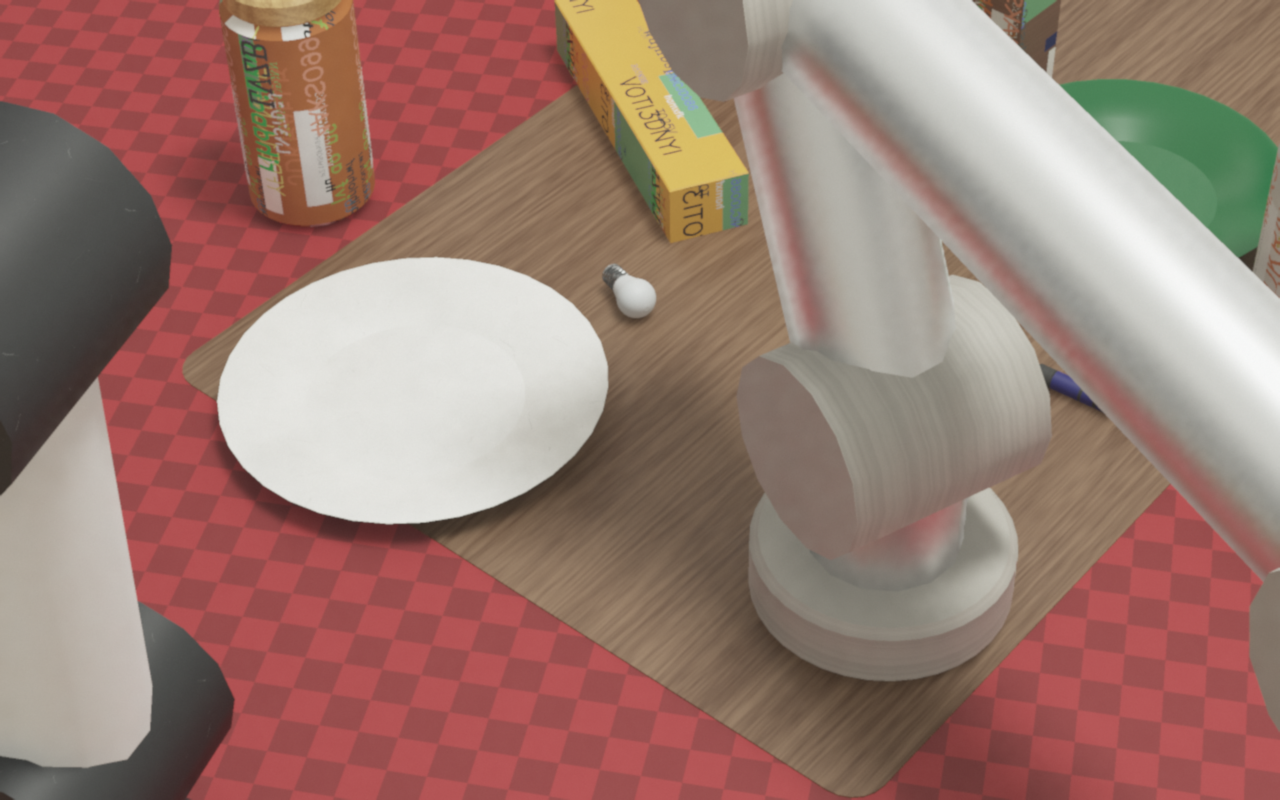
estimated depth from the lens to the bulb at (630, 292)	1.223 meters
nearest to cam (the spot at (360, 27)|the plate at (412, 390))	The plate at (412, 390)
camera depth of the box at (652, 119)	1.302 meters
